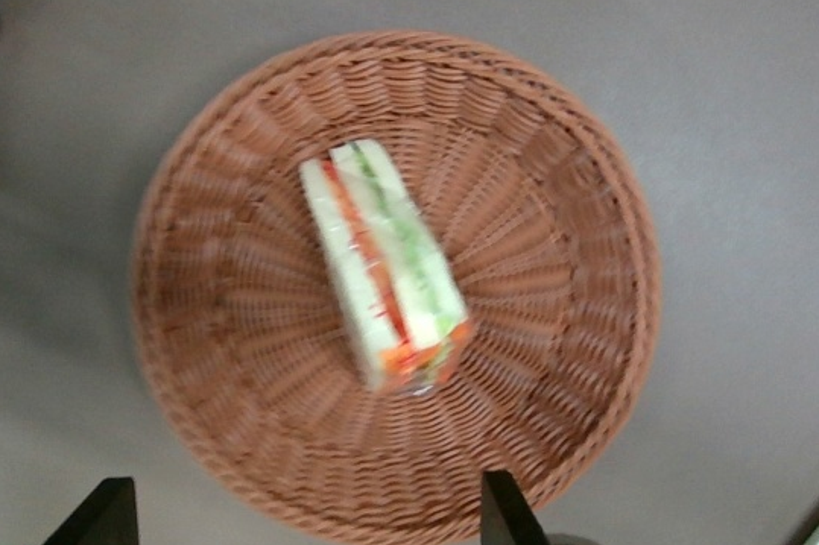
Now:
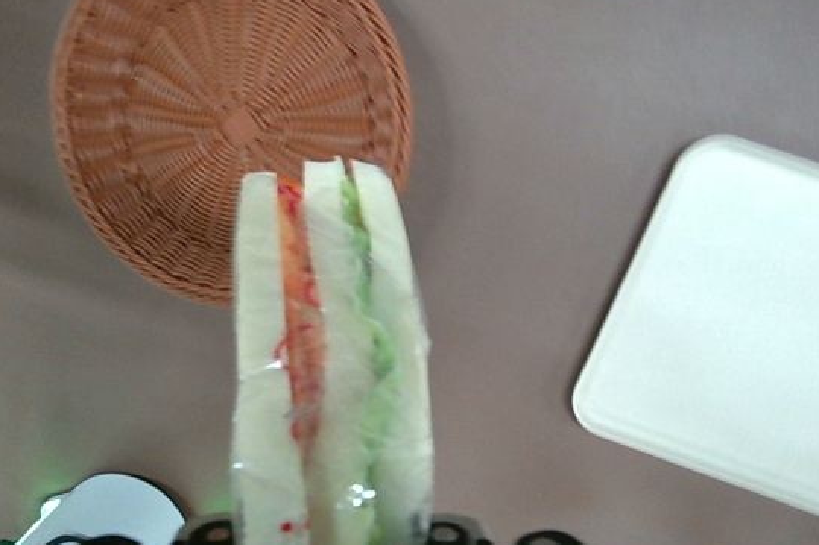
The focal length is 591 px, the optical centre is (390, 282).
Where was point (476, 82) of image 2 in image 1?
[694, 296]
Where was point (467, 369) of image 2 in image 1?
out of view
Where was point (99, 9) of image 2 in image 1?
[245, 118]
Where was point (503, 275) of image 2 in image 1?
[665, 515]
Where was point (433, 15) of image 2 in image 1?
[666, 209]
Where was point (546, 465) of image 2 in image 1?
out of view
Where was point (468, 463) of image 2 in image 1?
out of view
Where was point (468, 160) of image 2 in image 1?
[661, 381]
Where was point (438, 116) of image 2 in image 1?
hidden
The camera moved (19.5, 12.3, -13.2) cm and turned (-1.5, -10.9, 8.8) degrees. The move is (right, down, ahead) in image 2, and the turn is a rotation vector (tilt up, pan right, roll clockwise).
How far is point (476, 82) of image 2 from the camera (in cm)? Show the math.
In image 1: (694, 296)
Lens distortion: small
Corrected for the turn = (694, 296) rotated by (1.5, 10.9, -8.8) degrees = (851, 219)
Shift in x = 851 - 476 = 375 px
Pixels from centre = 851 - 390 = 461 px
Depth = (focal length * move right - pixels from centre * move ahead) / shift = (591 * 19.5 - 461 * (-13.2)) / 375 = (11524.5 - (-6085.2)) / 375 = 17609.7 / 375 = 47.0 cm
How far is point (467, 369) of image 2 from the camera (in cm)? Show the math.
In image 1: out of view, so can't triangulate
Estimated depth: about 53.1 cm
